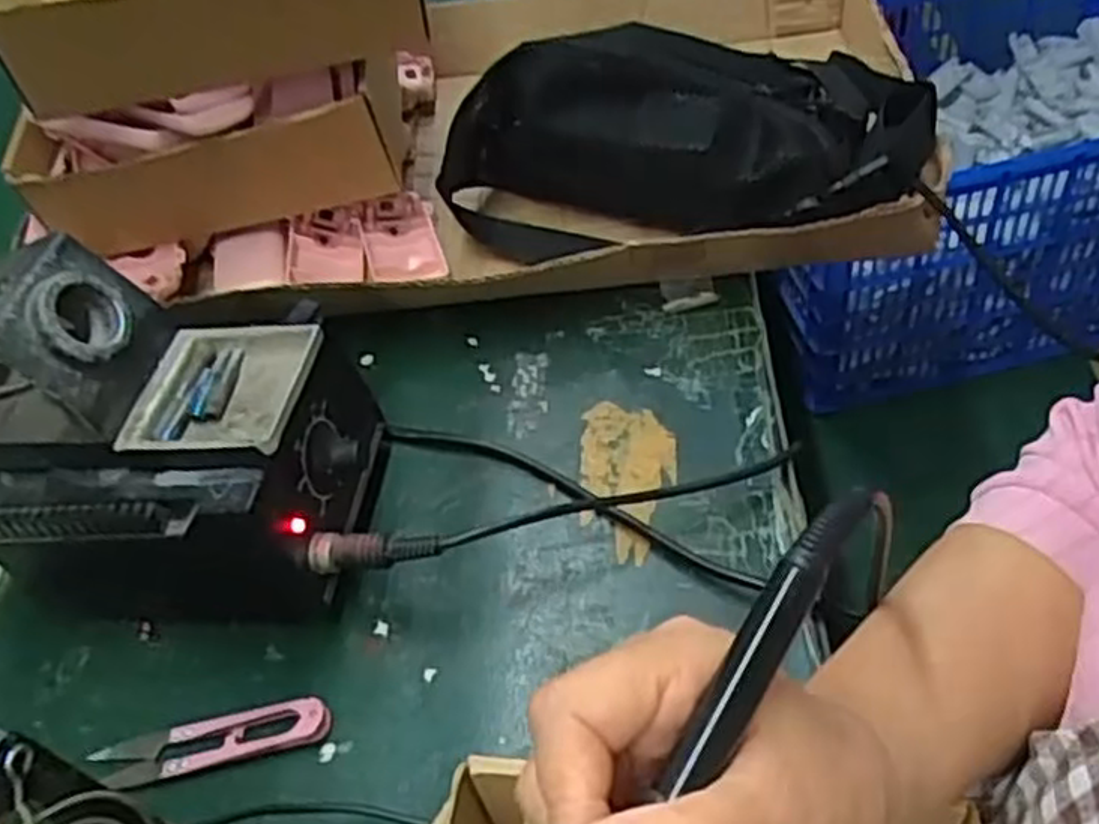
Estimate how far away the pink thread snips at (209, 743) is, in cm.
42.2
